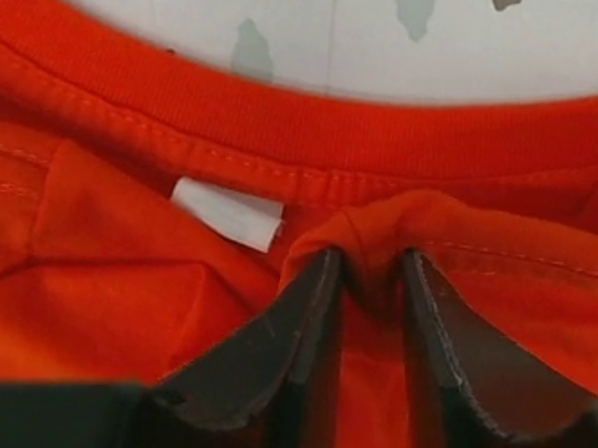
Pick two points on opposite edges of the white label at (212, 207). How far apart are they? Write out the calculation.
True span ≈ 2.5 cm
Edges: (172, 194), (276, 229)
Span in the image = √((276 - 172)² + (229 - 194)²) = 110 px
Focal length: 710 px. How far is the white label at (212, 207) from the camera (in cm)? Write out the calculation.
Depth = focal length · true span / span in the image = 710 · 2.5 / 110 = 16.1 cm
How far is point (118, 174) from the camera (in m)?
0.16
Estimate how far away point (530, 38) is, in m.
0.16
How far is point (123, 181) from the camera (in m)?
0.16
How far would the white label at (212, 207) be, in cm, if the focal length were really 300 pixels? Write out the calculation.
Depth = focal length · true span / span in the image = 300 · 2.5 / 110 = 6.8 cm
